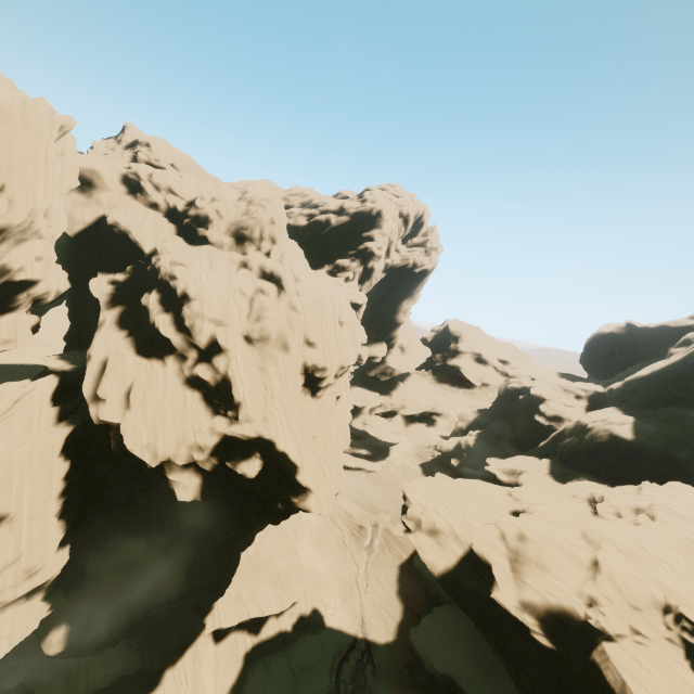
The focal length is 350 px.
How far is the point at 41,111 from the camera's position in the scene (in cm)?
2609

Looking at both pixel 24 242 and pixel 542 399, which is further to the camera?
pixel 542 399

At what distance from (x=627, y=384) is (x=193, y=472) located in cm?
5724

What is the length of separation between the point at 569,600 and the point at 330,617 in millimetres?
26946

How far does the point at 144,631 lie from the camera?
92.4 ft

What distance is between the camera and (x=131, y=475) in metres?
27.3

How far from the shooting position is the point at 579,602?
21125 millimetres

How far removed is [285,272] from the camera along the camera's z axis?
37.4m

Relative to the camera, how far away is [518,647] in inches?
894

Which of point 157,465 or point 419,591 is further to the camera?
point 419,591

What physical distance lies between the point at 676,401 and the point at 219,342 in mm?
56025

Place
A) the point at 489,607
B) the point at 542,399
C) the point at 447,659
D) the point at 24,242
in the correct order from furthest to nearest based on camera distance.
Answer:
the point at 542,399 > the point at 447,659 > the point at 24,242 > the point at 489,607

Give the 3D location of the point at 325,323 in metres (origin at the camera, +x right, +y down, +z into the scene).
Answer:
(-2.31, -2.54, 37.88)

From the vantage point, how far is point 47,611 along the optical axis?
77.1 ft

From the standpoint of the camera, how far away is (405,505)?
32938 millimetres

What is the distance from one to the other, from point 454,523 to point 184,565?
73.7 feet

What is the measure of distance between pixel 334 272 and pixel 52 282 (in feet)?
105

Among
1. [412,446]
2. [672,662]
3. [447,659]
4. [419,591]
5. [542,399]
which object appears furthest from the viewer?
[412,446]

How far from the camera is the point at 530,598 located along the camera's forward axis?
22109 mm

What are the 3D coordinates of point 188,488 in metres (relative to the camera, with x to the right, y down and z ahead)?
(-11.89, 10.59, 25.97)

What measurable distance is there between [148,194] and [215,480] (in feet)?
115

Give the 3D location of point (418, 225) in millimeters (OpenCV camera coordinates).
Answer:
(12985, -22302, 63438)

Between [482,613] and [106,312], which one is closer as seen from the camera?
[482,613]
